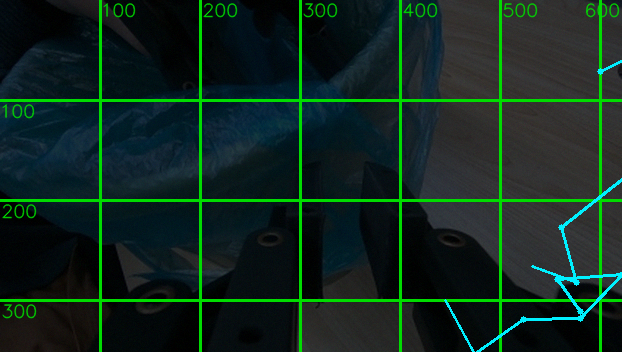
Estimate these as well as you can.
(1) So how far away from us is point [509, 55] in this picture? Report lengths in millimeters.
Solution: 360 mm
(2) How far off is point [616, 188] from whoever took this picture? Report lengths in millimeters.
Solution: 249 mm
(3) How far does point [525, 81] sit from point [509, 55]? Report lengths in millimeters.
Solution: 47 mm
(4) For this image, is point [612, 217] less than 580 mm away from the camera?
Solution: yes
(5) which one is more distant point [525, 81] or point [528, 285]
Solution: point [525, 81]
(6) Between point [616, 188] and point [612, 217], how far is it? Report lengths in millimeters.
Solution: 28 mm
